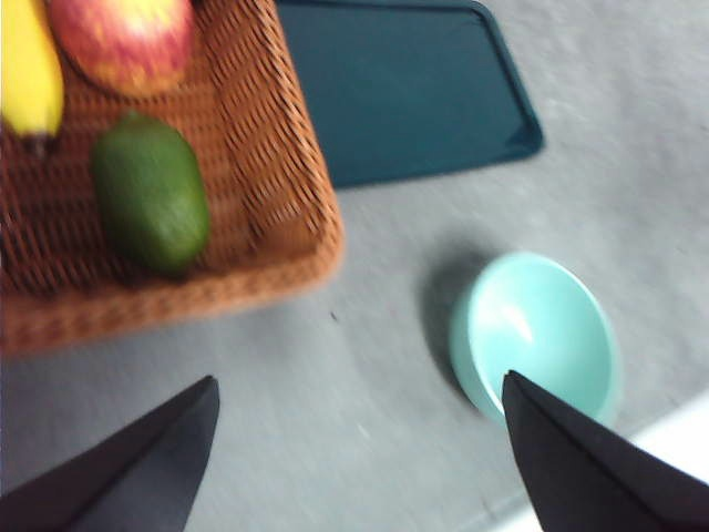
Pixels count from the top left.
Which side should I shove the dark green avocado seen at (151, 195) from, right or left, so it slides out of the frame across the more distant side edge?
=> left
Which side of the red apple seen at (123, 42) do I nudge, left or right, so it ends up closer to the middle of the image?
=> left
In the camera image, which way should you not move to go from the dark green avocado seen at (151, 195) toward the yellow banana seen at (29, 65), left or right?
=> right
